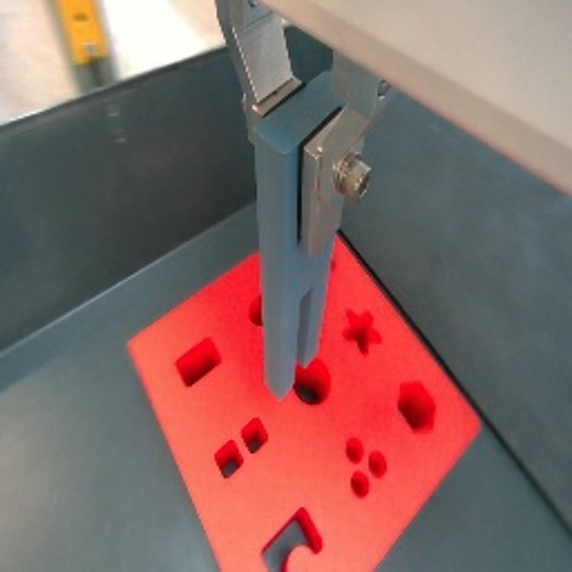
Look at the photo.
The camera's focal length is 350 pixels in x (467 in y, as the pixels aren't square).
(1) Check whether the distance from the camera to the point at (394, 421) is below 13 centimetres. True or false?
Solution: false
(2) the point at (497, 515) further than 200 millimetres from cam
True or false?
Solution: true
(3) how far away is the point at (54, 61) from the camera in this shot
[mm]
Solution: 380
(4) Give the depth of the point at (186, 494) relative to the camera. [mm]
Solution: 308
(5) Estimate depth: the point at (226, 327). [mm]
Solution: 329
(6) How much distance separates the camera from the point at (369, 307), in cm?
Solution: 35.3
